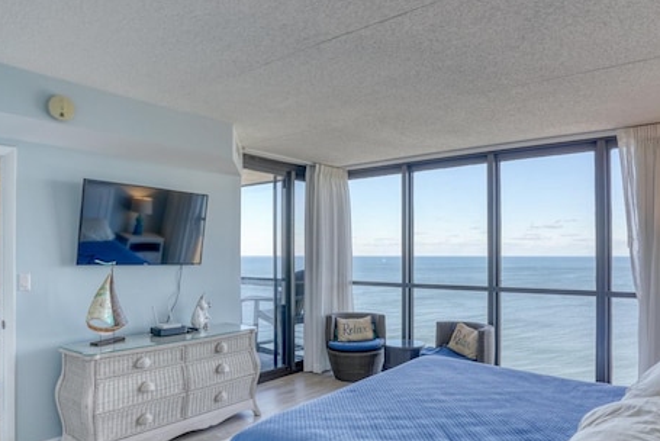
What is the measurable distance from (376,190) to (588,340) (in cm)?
275

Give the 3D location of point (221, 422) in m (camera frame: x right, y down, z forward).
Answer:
(-0.86, 1.60, 3.70)

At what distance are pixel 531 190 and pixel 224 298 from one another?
3.14 metres

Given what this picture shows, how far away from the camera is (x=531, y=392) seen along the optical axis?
7.87ft

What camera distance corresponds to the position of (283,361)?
17.3 ft

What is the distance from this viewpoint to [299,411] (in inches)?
81.5

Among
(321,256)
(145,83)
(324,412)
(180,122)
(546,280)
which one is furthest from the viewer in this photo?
(321,256)

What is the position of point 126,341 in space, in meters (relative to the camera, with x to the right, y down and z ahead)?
(-1.43, 0.85, 3.33)

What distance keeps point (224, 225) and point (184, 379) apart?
4.79 feet

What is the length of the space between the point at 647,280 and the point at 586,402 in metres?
2.05

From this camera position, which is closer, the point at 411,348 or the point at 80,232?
the point at 80,232

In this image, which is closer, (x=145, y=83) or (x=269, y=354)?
(x=145, y=83)

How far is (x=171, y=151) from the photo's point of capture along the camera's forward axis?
3.59 m

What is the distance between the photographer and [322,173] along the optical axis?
18.2ft

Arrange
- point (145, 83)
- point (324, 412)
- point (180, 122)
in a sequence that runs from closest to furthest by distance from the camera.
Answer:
point (324, 412) < point (145, 83) < point (180, 122)

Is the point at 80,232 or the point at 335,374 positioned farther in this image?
the point at 335,374

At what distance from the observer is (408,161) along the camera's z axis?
17.7ft

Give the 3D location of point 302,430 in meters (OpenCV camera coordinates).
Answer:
(-0.11, 0.82, 1.83)

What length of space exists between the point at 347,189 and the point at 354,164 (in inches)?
13.4

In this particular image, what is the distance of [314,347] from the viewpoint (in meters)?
5.36

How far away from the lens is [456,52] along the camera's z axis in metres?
2.55

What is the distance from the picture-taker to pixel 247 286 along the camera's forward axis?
5.25 meters

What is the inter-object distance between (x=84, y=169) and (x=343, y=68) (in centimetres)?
201
